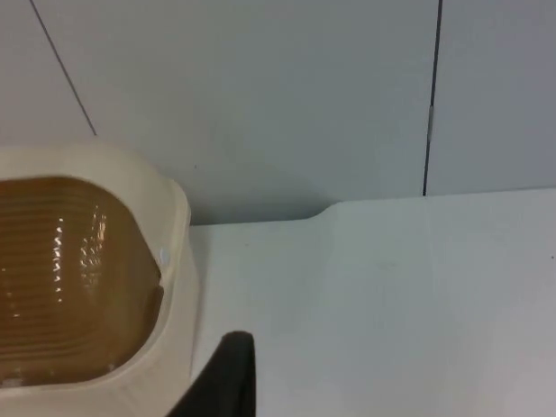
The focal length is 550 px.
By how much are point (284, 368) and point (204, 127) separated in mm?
290

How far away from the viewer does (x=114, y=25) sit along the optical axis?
1.820 ft

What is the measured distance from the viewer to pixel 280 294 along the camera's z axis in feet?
2.104

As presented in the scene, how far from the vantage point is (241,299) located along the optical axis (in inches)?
25.39

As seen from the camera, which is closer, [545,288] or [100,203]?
[100,203]

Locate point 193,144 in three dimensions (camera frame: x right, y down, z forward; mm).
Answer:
(-103, -78, 669)

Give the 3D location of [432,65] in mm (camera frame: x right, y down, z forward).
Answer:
(160, -148, 573)

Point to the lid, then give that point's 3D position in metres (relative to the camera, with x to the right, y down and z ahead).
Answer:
(62, 269), at (-0.176, 0.050, 0.452)

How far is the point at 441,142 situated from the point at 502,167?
92mm

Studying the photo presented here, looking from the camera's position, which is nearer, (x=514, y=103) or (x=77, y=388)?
(x=77, y=388)

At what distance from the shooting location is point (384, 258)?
2.161 feet

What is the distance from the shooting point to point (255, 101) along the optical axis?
0.617m

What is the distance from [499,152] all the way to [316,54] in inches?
10.22

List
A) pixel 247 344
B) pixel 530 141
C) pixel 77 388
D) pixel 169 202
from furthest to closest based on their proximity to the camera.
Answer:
pixel 530 141 > pixel 169 202 > pixel 77 388 > pixel 247 344

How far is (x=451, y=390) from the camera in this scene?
0.530 meters

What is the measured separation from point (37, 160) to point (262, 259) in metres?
0.302

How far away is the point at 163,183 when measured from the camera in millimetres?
564

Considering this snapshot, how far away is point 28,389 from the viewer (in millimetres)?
446
